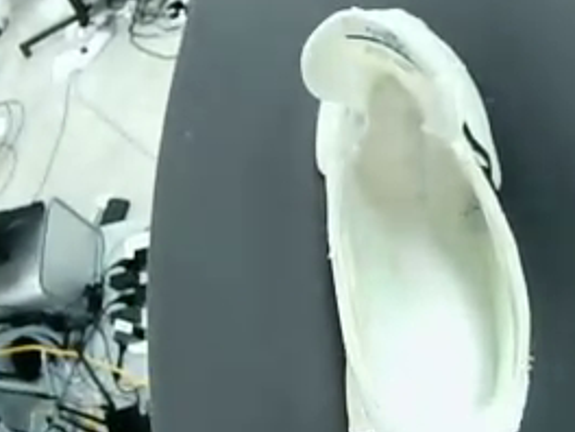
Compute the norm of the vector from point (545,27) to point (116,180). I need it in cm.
124.5 centimetres
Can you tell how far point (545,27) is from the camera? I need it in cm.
33.7 centimetres
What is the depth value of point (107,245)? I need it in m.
1.097 metres
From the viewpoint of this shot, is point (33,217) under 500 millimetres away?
nope
